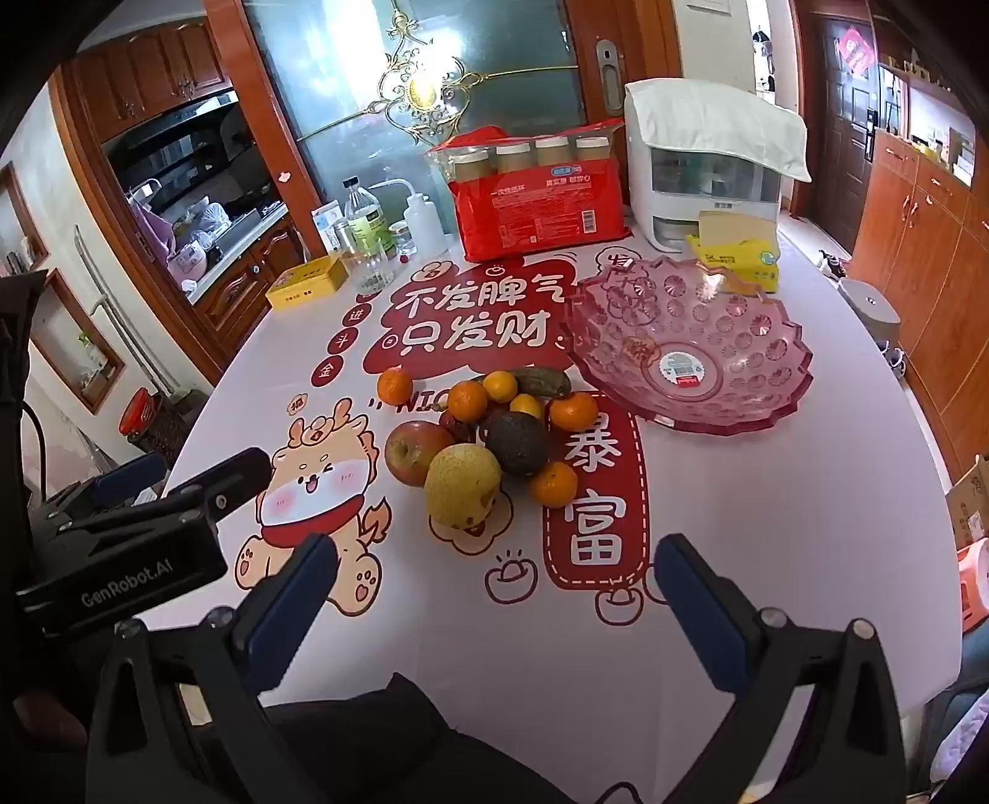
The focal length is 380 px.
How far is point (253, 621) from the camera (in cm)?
6.7
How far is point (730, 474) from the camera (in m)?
0.309
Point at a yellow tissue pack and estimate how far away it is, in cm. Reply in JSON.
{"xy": [321, 277], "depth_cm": 65.8}
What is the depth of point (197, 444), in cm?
50.5
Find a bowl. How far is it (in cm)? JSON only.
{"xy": [685, 344], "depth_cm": 41.0}
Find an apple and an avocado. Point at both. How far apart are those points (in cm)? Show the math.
Apple: pixel (413, 444), depth ≈ 33.6 cm
Avocado: pixel (517, 436), depth ≈ 31.4 cm
Difference across the image ≈ 9.2 cm
Depth difference = 33.6 - 31.4 = 2.2 cm
Total distance = sqrt(difference across the image^2 + depth difference^2) = sqrt(9.2^2 + 2.2^2) = 9.5 cm
